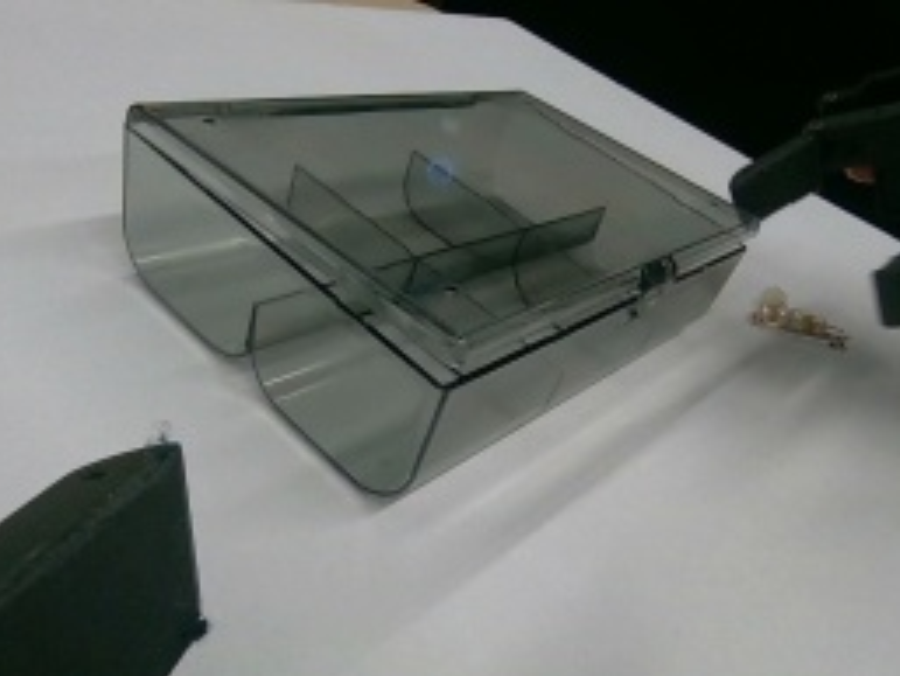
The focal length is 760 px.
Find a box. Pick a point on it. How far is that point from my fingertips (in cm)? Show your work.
Where the fingertips would meet: pixel (562, 471), depth ≈ 11.4 cm
Box: pixel (386, 295), depth ≈ 17.0 cm
Ahead = object depth − fingertip depth = 17.0 − 11.4 = 5.6 cm
Right of the fingertips ≈ -3.4 cm
Down from the fingertips ≈ -3.5 cm
Distance = √(ahead² + right² + down²) = √(5.6² + (-3.4)² + (-3.5)²) = 7.4 cm
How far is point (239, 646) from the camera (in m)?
0.154
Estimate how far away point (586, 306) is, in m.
0.203
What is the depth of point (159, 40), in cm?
36.9
